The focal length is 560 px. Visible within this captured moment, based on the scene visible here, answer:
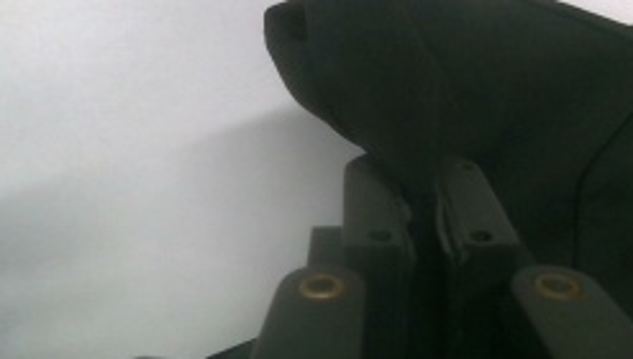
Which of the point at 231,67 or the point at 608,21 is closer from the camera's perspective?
the point at 231,67

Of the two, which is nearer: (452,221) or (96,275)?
(452,221)

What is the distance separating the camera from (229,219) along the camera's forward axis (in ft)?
0.55

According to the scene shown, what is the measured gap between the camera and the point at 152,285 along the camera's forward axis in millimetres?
162

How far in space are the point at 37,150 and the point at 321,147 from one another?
83mm

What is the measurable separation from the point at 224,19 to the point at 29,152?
0.07 meters

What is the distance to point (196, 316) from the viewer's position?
0.533 ft

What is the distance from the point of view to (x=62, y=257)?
0.520 feet

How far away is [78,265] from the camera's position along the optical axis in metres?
0.16

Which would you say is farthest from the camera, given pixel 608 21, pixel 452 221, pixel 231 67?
pixel 608 21

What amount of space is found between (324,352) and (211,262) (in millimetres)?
110

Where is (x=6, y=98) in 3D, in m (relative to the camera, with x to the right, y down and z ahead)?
(-0.088, -0.023, 0.163)

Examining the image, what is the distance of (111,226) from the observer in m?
0.16

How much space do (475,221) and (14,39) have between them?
0.15 m

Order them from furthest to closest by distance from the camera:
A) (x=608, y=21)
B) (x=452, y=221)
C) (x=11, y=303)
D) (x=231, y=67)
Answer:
(x=608, y=21), (x=231, y=67), (x=11, y=303), (x=452, y=221)

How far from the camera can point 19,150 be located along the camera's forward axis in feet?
0.53

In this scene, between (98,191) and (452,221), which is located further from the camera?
(98,191)

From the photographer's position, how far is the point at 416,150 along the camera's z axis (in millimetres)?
102

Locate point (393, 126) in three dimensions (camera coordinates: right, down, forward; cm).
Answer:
(1.5, -1.0, 10.5)

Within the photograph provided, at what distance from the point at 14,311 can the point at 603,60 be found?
0.688 feet

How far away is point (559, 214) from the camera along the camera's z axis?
0.19m

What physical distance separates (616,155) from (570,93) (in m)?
0.03

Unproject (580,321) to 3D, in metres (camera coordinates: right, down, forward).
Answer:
(0.032, 0.017, 0.065)
